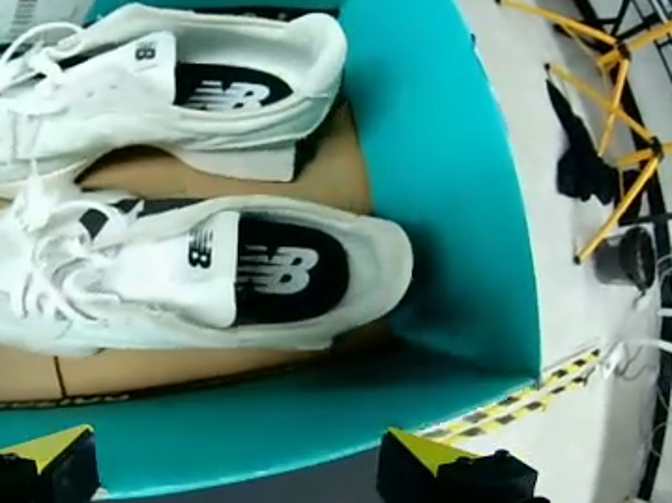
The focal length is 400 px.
What's the distance from my viewpoint to the point at (131,32)? Round it. Tell me briefly.
About 18 cm from the camera.
What's the distance from my viewpoint to the point at (506,429)? Round it. Tell me briefly.
About 134 cm from the camera.
What's the distance from my viewpoint to the point at (321,105)? Round it. Tell me briefly.
About 22 cm from the camera.
What's the distance from my viewpoint to the point at (285,40)? Round it. Tell me briefly.
About 22 cm from the camera.
What's the distance from my viewpoint to the point at (336,354)? Round it. Tell me briefly.
About 29 cm from the camera.
What's the distance from my viewpoint to the point at (337,367)? Round it. Tell me briefly.
About 25 cm from the camera.
